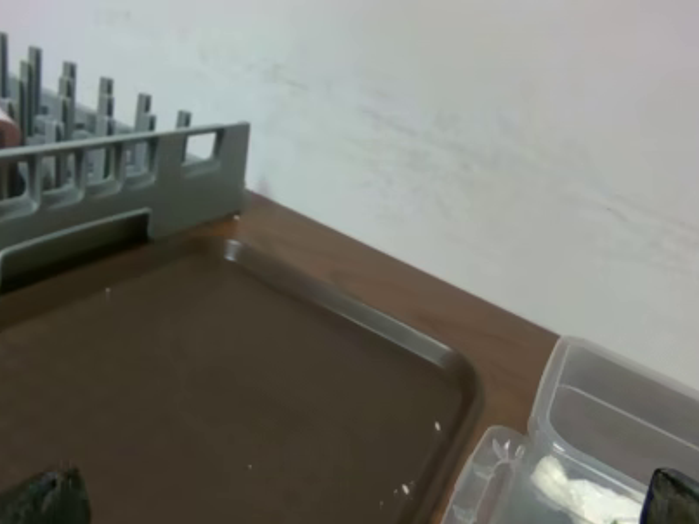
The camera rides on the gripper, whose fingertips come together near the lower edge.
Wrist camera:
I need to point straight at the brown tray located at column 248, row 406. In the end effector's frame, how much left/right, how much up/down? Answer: Left: 7.2 cm, down: 13.7 cm.
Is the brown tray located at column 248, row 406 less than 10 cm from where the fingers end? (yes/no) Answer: No.
